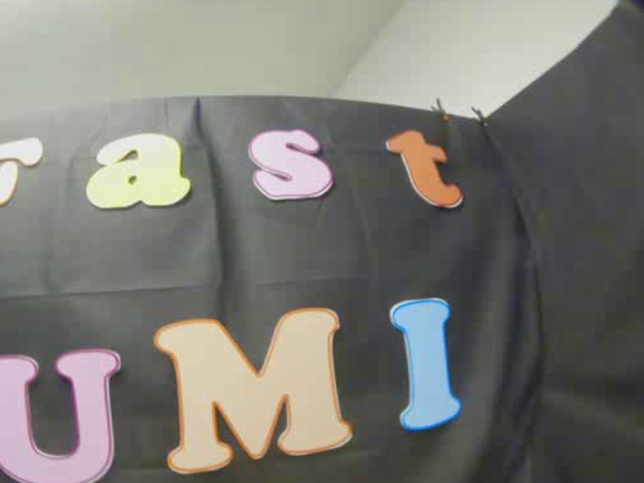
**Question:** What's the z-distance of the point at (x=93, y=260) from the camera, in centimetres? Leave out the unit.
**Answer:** 70.1

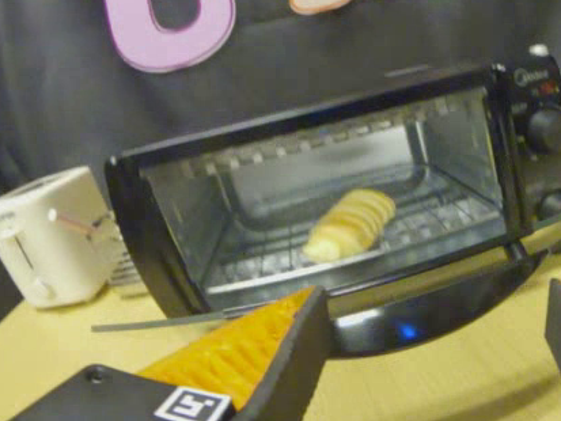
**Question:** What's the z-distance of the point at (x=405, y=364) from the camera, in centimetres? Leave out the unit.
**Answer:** 28.8

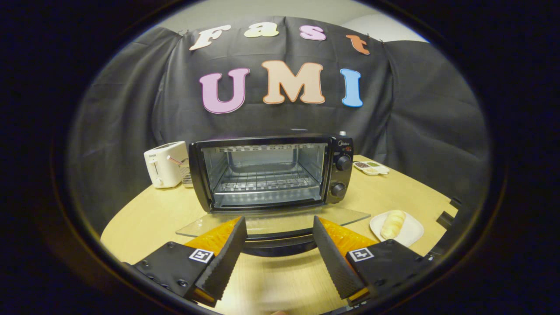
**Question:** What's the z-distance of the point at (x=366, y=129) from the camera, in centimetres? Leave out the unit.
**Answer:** 80.4

